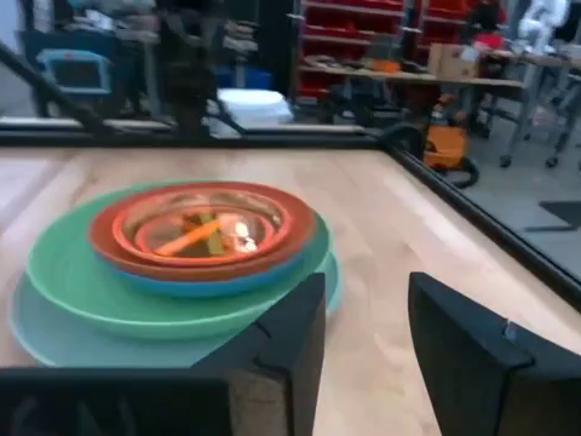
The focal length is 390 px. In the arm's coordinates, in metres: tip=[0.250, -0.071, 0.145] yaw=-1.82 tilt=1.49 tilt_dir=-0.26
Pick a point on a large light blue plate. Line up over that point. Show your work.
Large light blue plate: at (47, 339)
Where the gripper would land: below the picture
Offset right in the picture: about -0.186 m
Offset up in the picture: about 0.110 m
Picture right, in the arm's axes = (cos(yaw), sin(yaw)) = (cos(-1.82), sin(-1.82)) = (-0.247, -0.969)
Picture up, in the arm's axes = (-sin(yaw), cos(yaw)) = (0.969, -0.247)
Move = offset right * picture right + offset up * picture up = -0.186 * (-0.247, -0.969) + 0.110 * (0.969, -0.247) = (0.153, 0.153) m
Target = tip + move = (0.250, -0.071) + (0.153, 0.153) = (0.403, 0.082) m
Length of the move = sqrt(0.153^2 + 0.153^2) = 0.216 m
Lined up to begin with (within 0.02 m)? 0.216 >= 0.02, so no
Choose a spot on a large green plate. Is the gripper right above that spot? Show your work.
Large green plate: at (72, 273)
Where the gripper would land: below the picture
Offset right in the picture: about -0.210 m
Offset up in the picture: about 0.181 m
Picture right, in the arm's axes = (cos(yaw), sin(yaw)) = (cos(-1.82), sin(-1.82)) = (-0.247, -0.969)
Picture up, in the arm's axes = (-sin(yaw), cos(yaw)) = (0.969, -0.247)
Move = offset right * picture right + offset up * picture up = -0.210 * (-0.247, -0.969) + 0.181 * (0.969, -0.247) = (0.227, 0.159) m
Target = tip + move = (0.250, -0.071) + (0.227, 0.159) = (0.477, 0.088) m
Length of the move = sqrt(0.227^2 + 0.159^2) = 0.277 m
Lined up (within 0.02 m)? 0.277 >= 0.02, so no
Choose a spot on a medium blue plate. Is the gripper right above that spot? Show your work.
Medium blue plate: at (200, 287)
Where the gripper would land: below the picture
Offset right in the picture: about -0.093 m
Offset up in the picture: about 0.145 m
Picture right, in the arm's axes = (cos(yaw), sin(yaw)) = (cos(-1.82), sin(-1.82)) = (-0.247, -0.969)
Picture up, in the arm's axes = (-sin(yaw), cos(yaw)) = (0.969, -0.247)
Move = offset right * picture right + offset up * picture up = -0.093 * (-0.247, -0.969) + 0.145 * (0.969, -0.247) = (0.163, 0.054) m
Target = tip + move = (0.250, -0.071) + (0.163, 0.054) = (0.413, -0.017) m
Length of the move = sqrt(0.163^2 + 0.054^2) = 0.172 m
Lined up (within 0.02 m)? 0.172 >= 0.02, so no
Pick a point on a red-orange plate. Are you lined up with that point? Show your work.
Red-orange plate: at (108, 224)
Where the gripper would land: below the picture
Offset right in the picture: about -0.194 m
Offset up in the picture: about 0.217 m
Picture right, in the arm's axes = (cos(yaw), sin(yaw)) = (cos(-1.82), sin(-1.82)) = (-0.247, -0.969)
Picture up, in the arm's axes = (-sin(yaw), cos(yaw)) = (0.969, -0.247)
Move = offset right * picture right + offset up * picture up = -0.194 * (-0.247, -0.969) + 0.217 * (0.969, -0.247) = (0.258, 0.134) m
Target = tip + move = (0.250, -0.071) + (0.258, 0.134) = (0.508, 0.063) m
Length of the move = sqrt(0.258^2 + 0.134^2) = 0.291 m
Lined up (within 0.02 m)? 0.291 >= 0.02, so no
